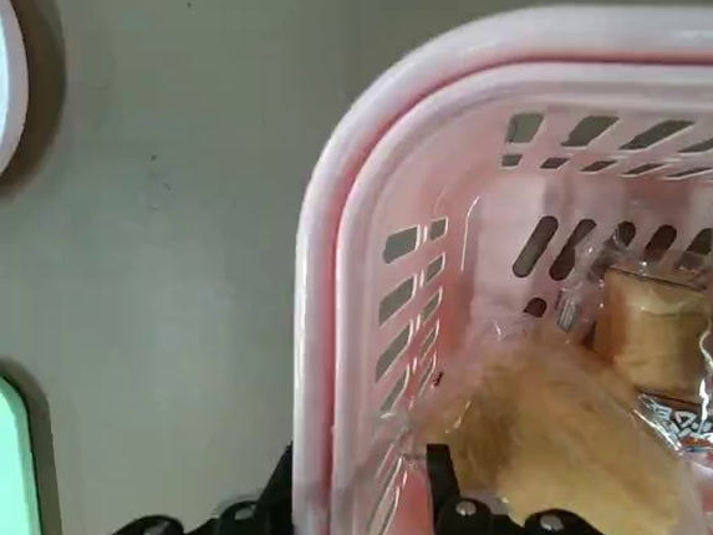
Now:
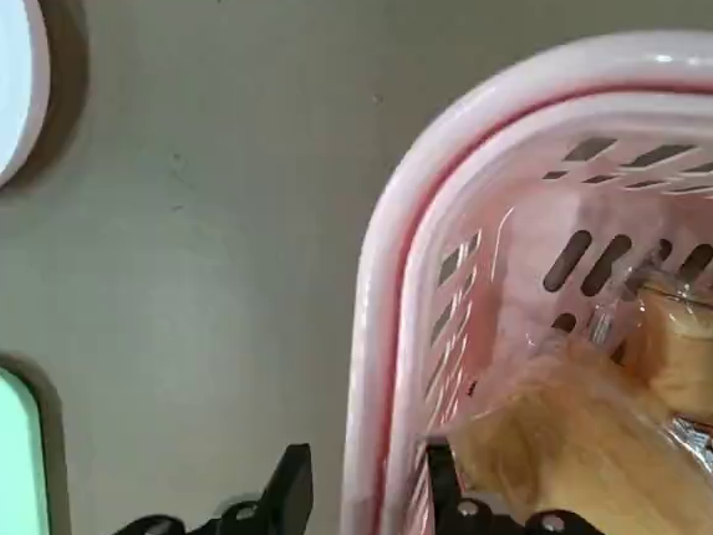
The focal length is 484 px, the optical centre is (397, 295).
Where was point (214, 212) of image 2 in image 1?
[192, 211]
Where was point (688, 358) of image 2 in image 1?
[649, 334]
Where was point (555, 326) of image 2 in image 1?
[527, 312]
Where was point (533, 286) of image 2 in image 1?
[503, 273]
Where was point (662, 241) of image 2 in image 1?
[626, 224]
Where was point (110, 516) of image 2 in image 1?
[100, 516]
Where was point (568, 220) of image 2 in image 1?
[534, 207]
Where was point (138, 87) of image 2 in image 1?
[114, 91]
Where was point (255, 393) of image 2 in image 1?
[238, 388]
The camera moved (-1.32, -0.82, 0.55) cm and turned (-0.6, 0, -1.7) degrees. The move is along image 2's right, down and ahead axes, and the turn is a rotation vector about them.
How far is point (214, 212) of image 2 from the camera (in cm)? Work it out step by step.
In image 1: (192, 211)
Lens distortion: small
Corrected for the turn = (192, 211) rotated by (0.6, 0, 1.7) degrees = (194, 200)
Disparity in x = 194 − 214 = -20 px
Pixels from centre = 194 − 397 = -203 px
Depth = (focal length × move right − pixels from centre × move ahead) / disparity = (484 × (-1.32) − (-203) × 0.55) / (-20) = (-638.88 − (-111.65)) / (-20) = -527.23 / (-20) = 26.4 cm
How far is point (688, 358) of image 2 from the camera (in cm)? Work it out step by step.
In image 1: (649, 334)
Lens distortion: small
Corrected for the turn = (649, 334) rotated by (0.6, 0, 1.7) degrees = (648, 336)
Disparity in x = 648 − 688 = -40 px
Pixels from centre = 648 − 397 = 251 px
Depth = (focal length × move right − pixels from centre × move ahead) / disparity = (484 × (-1.32) − 251 × 0.55) / (-40) = (-638.88 − 138.05) / (-40) = -776.93 / (-40) = 19.4 cm
